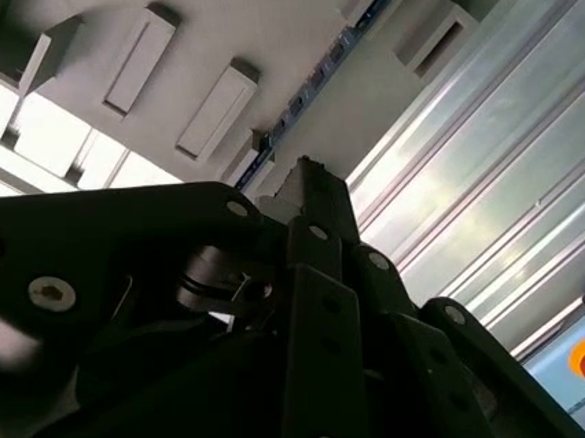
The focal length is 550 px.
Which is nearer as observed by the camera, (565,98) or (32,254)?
(32,254)

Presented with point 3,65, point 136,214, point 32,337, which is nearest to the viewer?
point 32,337

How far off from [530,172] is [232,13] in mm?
189

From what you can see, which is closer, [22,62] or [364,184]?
[22,62]

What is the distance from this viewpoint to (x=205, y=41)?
0.890 feet

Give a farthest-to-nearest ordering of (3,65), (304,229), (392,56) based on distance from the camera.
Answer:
1. (392,56)
2. (3,65)
3. (304,229)

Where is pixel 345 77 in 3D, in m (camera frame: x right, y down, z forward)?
(0.027, -0.072, 0.282)

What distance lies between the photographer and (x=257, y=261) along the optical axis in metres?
0.117

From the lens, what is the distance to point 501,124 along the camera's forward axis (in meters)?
0.303

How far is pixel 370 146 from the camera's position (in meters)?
0.302

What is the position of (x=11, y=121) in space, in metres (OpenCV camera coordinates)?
(-0.157, -0.055, 0.299)

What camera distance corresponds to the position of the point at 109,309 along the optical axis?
84mm

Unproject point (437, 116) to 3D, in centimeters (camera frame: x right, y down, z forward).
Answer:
(7.8, -5.6, 30.0)

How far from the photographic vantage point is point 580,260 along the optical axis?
0.349 meters

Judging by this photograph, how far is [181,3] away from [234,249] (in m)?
0.189

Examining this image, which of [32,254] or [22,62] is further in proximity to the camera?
[22,62]

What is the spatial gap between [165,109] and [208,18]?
5.2 cm

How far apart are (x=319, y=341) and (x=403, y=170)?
240mm

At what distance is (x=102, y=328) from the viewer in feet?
0.257

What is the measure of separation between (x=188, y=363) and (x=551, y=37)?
271 millimetres

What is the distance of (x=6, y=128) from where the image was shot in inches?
11.84

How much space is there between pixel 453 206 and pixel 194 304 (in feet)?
0.809

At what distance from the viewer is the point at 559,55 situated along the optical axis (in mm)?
285
